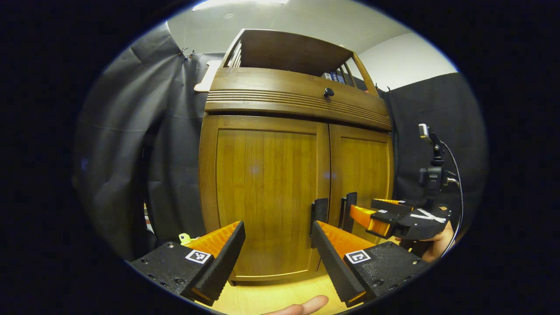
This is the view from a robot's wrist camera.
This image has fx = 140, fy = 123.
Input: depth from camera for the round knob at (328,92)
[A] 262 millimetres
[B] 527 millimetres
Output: A
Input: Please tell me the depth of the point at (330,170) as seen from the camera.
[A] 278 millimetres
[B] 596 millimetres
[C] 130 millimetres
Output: A
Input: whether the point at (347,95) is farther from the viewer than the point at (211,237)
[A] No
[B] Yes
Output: B
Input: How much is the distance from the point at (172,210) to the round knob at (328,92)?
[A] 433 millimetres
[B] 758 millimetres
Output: B
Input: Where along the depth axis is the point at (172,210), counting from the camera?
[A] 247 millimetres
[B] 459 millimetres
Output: B
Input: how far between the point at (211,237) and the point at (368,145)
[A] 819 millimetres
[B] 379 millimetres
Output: B
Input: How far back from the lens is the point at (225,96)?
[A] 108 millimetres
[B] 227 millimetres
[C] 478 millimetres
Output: B
